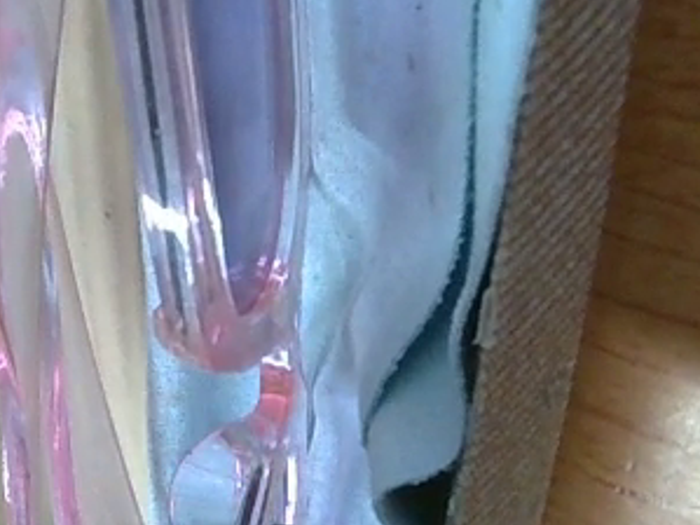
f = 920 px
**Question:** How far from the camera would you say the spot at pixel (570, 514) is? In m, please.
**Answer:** 0.111 m

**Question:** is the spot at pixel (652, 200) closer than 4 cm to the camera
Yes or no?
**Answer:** No

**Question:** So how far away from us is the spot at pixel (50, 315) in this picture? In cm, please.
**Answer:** 11.2 cm

